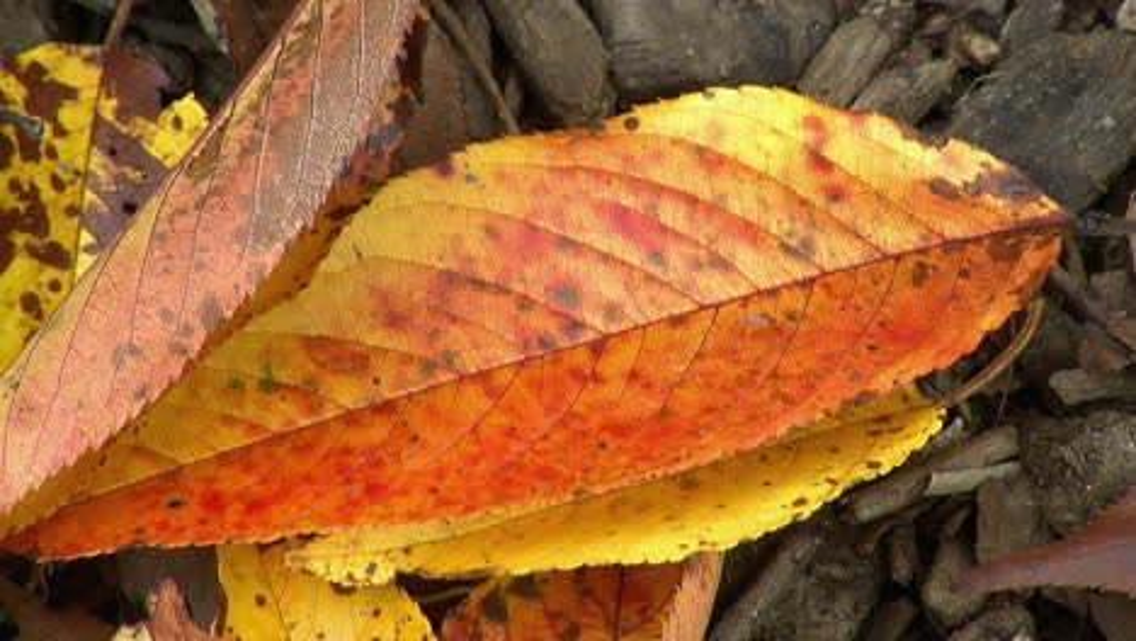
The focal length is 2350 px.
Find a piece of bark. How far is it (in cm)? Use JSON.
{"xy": [921, 472], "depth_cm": 24.7}
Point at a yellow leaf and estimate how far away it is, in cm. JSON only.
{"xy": [649, 506], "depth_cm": 23.4}
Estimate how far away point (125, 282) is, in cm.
21.8
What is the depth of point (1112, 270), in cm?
24.8
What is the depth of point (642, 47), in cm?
25.1
